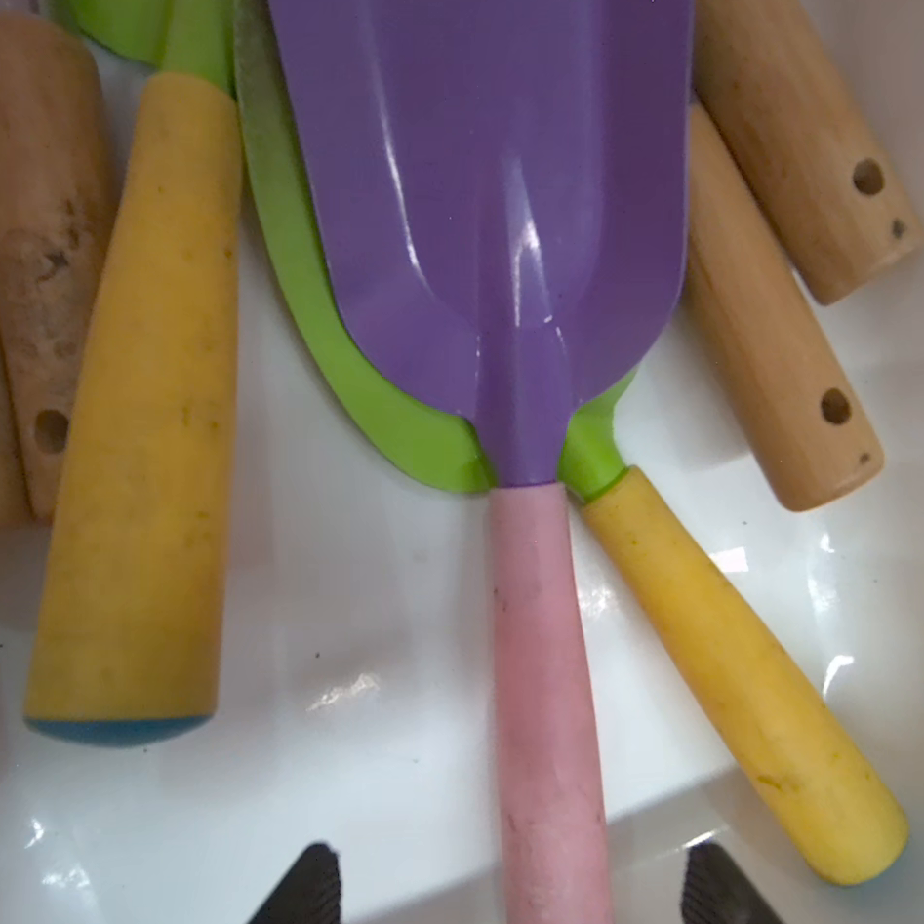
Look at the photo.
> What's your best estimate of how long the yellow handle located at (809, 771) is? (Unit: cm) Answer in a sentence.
Measured along its longest side, the yellow handle located at (809, 771) is about 9.6 centimeters.
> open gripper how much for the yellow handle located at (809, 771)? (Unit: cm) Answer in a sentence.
Edge to edge, the yellow handle located at (809, 771) spans 2.1 centimeters.
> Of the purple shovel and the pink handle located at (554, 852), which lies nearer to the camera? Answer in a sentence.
Measured from the camera, the closer of the purple shovel and the pink handle located at (554, 852) is the purple shovel.
